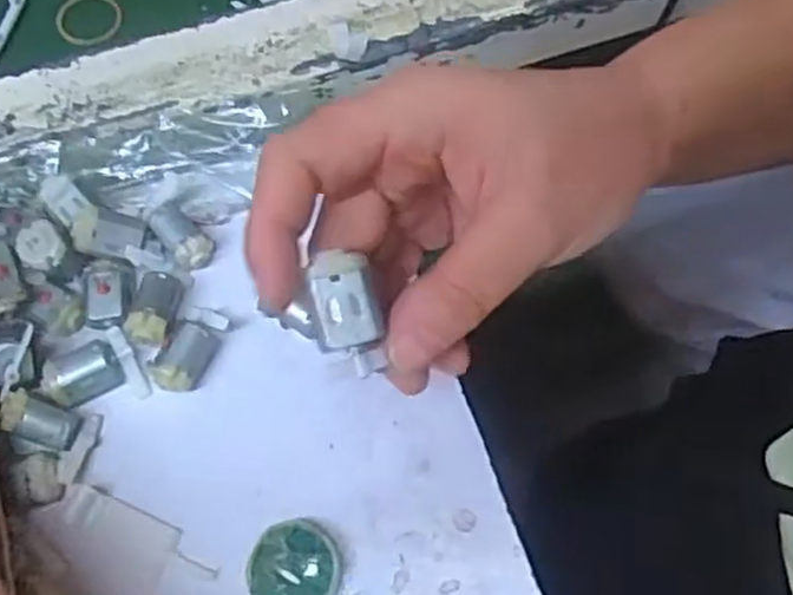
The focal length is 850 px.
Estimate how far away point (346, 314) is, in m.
0.23
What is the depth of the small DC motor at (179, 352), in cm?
34.2
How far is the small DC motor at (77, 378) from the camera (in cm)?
33.9
